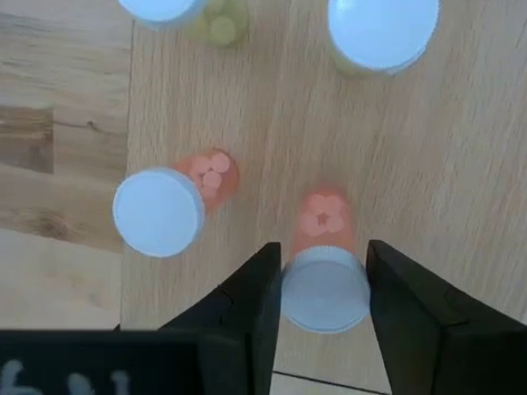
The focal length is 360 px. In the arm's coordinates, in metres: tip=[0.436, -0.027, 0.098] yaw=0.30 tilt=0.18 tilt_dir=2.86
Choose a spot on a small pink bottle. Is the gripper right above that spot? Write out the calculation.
Small pink bottle: pixel (325, 285)
Going straight down, the gripper lands at: (320, 258)
Offset right in the image ≈ 0.003 m
Offset up in the image ≈ -0.001 m
Image right, in the arm's axes = (cos(yaw), sin(yaw)) = (cos(0.30), sin(0.30)) = (0.955, 0.296)
Image up, in the arm's axes = (-sin(yaw), cos(yaw)) = (-0.296, 0.955)
Move = offset right · image right + offset up · image up = 0.003 · (0.955, 0.296) + (-0.001) · (-0.296, 0.955) = (0.003, 0.000) m
Target = tip + move = (0.436, -0.027) + (0.003, 0.000) = (0.439, -0.027) m
Distance to move = √(0.003² + 0.000²) = 0.003 m
Lined up (within 0.02 m)? 0.003 < 0.02, so yes
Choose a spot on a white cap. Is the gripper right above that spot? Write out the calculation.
White cap: pixel (160, 206)
Going straight down, the gripper lands at: (320, 258)
Offset right in the image ≈ -0.046 m
Offset up in the image ≈ 0.016 m
Image right, in the arm's axes = (cos(yaw), sin(yaw)) = (cos(0.30), sin(0.30)) = (0.955, 0.296)
Image up, in the arm's axes = (-sin(yaw), cos(yaw)) = (-0.296, 0.955)
Move = offset right · image right + offset up · image up = -0.046 · (0.955, 0.296) + 0.016 · (-0.296, 0.955) = (-0.049, 0.002) m
Target = tip + move = (0.436, -0.027) + (-0.049, 0.002) = (0.387, -0.025) m
Distance to move = √((-0.049)² + 0.002²) = 0.049 m
Lined up (within 0.02 m)? 0.049 ≥ 0.02, so no
